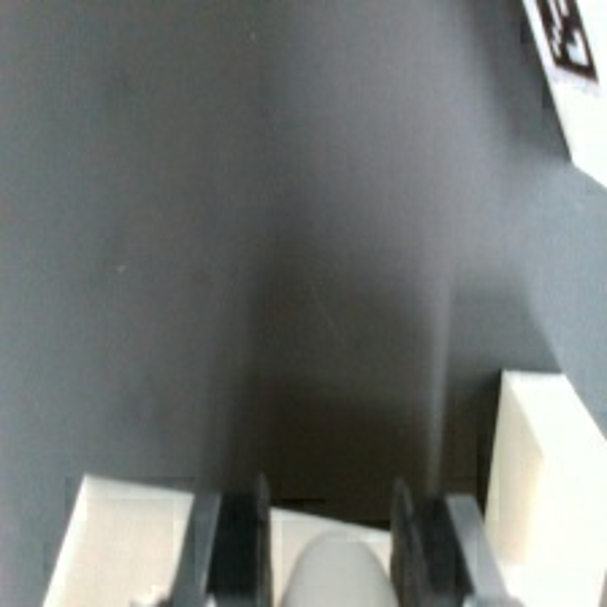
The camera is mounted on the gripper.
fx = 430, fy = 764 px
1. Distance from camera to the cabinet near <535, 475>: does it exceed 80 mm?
Yes
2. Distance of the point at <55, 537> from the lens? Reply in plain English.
It's 159 mm away.
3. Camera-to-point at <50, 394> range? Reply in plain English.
About 146 mm.
